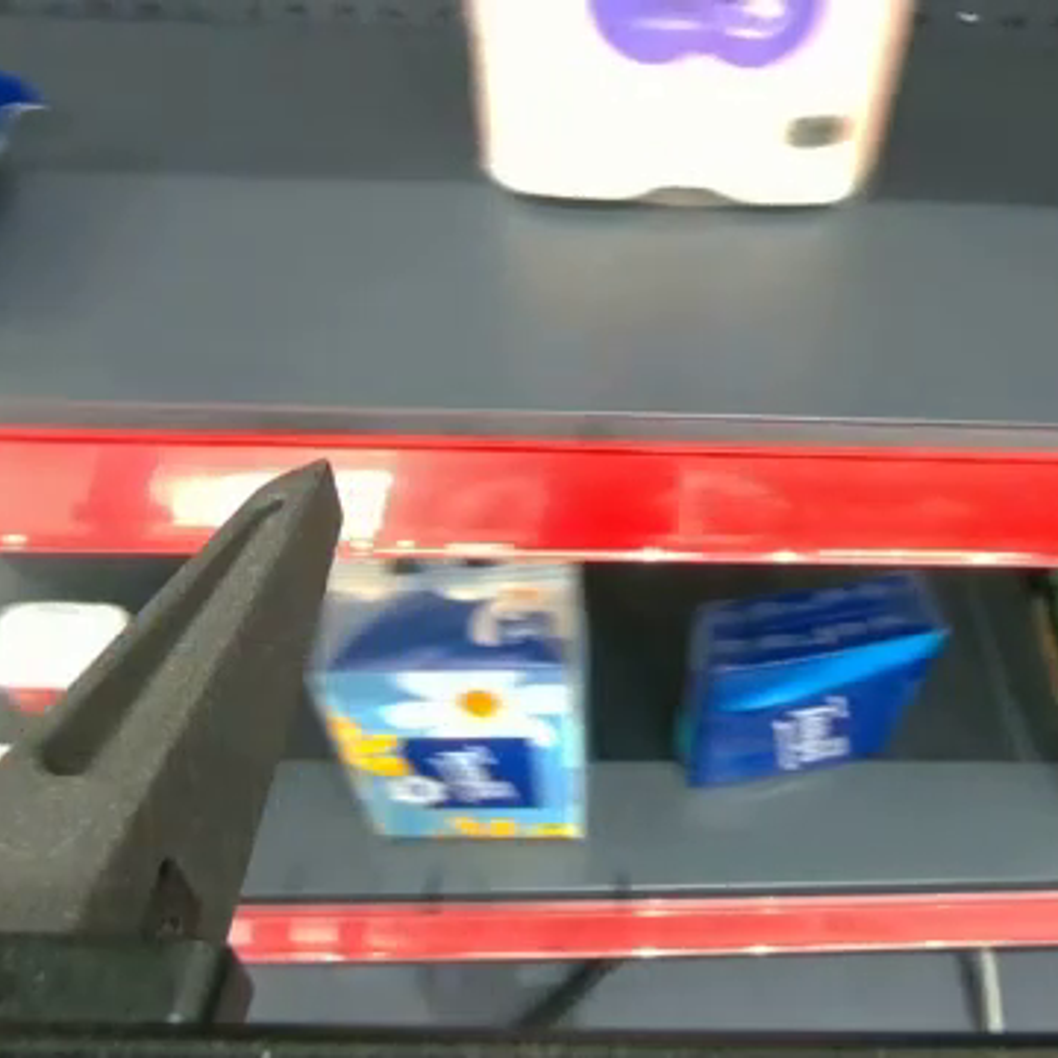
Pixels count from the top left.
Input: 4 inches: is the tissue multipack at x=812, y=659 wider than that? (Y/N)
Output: Y
